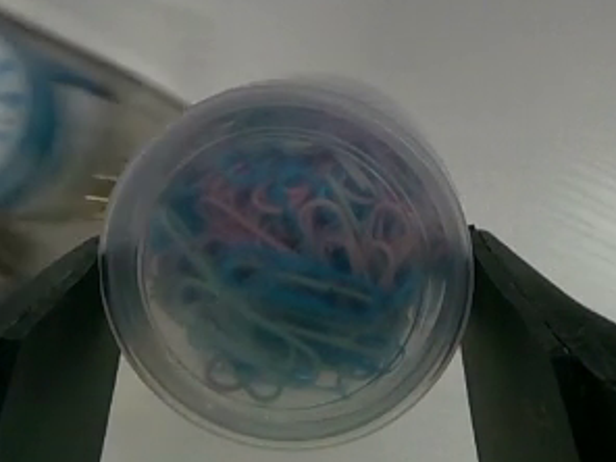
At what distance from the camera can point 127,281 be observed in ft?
0.43

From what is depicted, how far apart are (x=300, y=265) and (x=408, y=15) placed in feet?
0.68

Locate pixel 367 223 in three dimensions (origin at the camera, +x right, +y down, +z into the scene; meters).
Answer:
(0.009, -0.001, 0.127)

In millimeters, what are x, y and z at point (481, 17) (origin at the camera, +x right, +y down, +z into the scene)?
(65, -80, 302)

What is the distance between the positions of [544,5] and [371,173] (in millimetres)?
201

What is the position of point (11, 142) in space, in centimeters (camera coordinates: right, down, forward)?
(-9.6, -2.9, 26.5)

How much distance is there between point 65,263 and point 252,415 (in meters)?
0.04

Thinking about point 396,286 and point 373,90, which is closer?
point 396,286

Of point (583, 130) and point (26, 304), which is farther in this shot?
point (583, 130)

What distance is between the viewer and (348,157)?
128 mm

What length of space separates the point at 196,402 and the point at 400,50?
0.21 metres

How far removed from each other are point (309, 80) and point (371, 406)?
204 mm

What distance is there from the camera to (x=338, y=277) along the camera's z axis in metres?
0.13

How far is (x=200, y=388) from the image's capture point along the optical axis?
0.13 metres

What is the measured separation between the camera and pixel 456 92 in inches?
11.92

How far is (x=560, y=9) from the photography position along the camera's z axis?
29.6cm

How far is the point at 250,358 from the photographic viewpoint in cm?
13.1

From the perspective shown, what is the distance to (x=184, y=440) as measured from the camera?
318 millimetres

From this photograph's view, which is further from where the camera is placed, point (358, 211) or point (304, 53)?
point (304, 53)

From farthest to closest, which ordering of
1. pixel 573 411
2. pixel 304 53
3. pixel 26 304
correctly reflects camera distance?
1. pixel 304 53
2. pixel 26 304
3. pixel 573 411

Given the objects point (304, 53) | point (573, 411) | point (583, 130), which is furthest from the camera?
point (304, 53)

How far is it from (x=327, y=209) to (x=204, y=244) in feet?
0.06

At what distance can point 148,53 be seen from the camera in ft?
1.09
